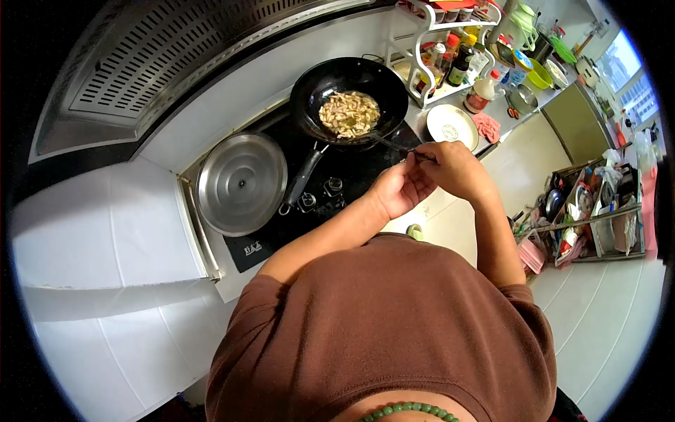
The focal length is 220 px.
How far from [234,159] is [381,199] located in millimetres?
500

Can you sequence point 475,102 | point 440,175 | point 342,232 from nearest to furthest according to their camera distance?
point 440,175, point 342,232, point 475,102

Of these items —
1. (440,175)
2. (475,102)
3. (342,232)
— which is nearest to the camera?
(440,175)

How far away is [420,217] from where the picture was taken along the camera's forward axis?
56.62 inches

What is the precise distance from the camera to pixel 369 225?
329 mm

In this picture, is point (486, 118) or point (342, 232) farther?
point (486, 118)

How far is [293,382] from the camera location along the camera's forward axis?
0.143 metres

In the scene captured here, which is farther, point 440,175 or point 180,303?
point 180,303

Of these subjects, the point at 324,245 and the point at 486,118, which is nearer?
the point at 324,245

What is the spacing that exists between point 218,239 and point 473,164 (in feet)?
2.454

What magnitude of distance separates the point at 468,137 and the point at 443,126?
9.8 cm

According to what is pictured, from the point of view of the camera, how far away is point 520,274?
25.5 centimetres

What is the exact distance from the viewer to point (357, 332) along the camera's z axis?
0.614 feet

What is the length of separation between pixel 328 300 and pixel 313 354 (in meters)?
0.068

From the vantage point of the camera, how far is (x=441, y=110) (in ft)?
2.163

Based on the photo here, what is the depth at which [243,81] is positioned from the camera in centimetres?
51.8

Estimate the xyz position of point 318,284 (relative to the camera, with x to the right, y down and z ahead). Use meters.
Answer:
(-0.030, 0.089, 0.250)

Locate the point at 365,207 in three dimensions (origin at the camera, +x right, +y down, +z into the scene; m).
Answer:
(0.035, -0.004, 0.330)

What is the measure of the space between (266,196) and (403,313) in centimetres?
50.3

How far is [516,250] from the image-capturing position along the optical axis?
25.4cm

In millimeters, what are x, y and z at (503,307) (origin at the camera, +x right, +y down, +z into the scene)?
(185, 112, 180)

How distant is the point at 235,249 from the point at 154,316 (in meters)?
0.468

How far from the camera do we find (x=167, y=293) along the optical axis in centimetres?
61.0
